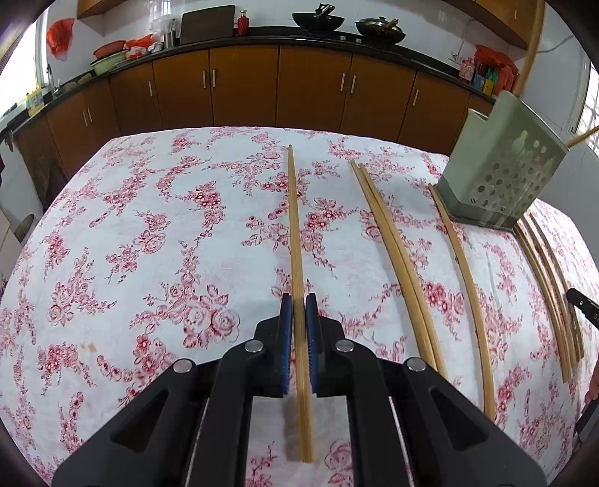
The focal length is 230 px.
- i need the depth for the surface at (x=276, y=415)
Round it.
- 9 centimetres
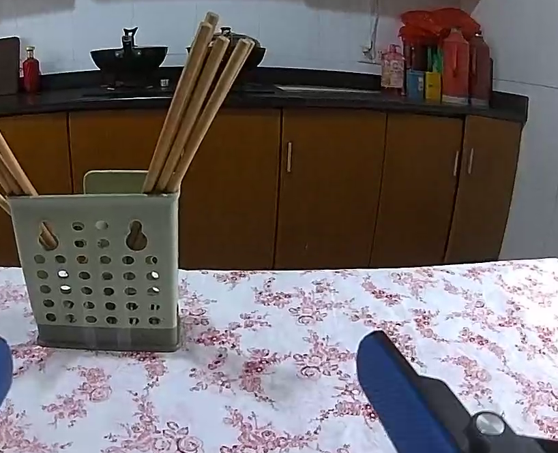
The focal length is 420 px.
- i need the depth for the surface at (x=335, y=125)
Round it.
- 153 centimetres
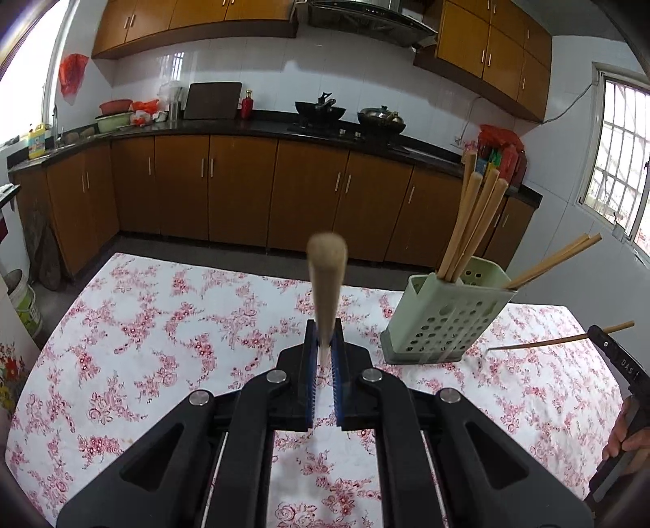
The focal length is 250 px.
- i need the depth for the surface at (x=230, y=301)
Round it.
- 34 centimetres
